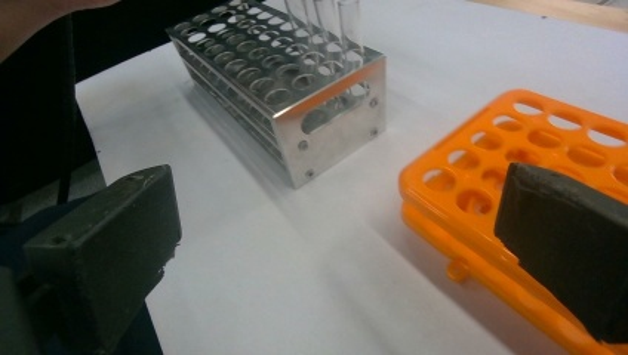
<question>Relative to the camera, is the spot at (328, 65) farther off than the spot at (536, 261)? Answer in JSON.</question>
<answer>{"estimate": true}</answer>
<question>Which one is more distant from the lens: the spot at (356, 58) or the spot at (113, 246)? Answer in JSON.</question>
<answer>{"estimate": "spot at (356, 58)"}</answer>
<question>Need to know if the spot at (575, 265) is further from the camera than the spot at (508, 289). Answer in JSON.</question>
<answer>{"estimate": false}</answer>
